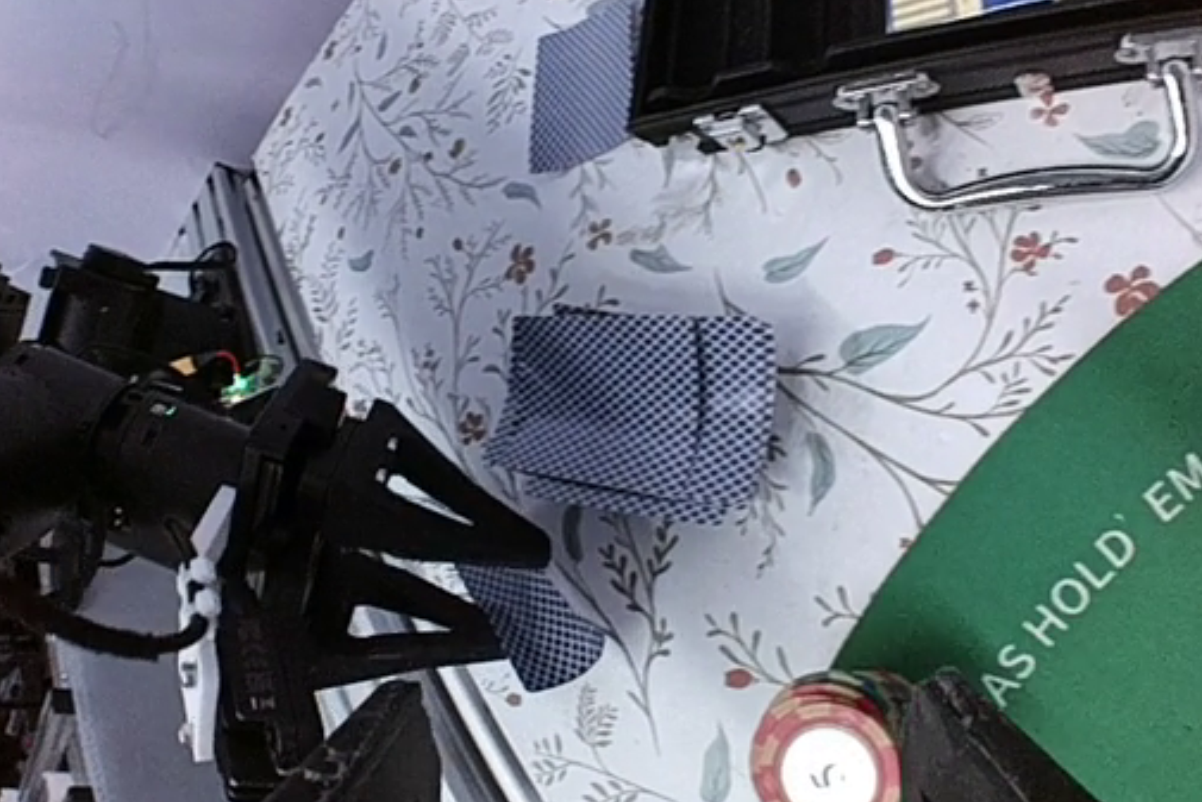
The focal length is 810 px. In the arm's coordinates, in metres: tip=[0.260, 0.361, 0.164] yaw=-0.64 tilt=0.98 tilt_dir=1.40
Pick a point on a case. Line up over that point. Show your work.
Case: pixel (767, 46)
Spot straight below the gripper: (966, 644)
Gap right in the image ≈ -0.035 m
Gap up in the image ≈ 0.210 m
Image right, in the arm's axes = (cos(yaw), sin(yaw)) = (cos(-0.64), sin(-0.64)) = (0.802, -0.597)
Image up, in the arm's axes = (-sin(yaw), cos(yaw)) = (0.597, 0.802)
Move = gap right × image right + gap up × image up = -0.035 × (0.802, -0.597) + 0.210 × (0.597, 0.802) = (0.097, 0.189) m
New position = tip + move = (0.260, 0.361) + (0.097, 0.189) = (0.357, 0.550) m
Distance to move = √(0.097² + 0.189²) = 0.212 m
Lined up before moving (within 0.02 m)? 0.212 ≥ 0.02, so no
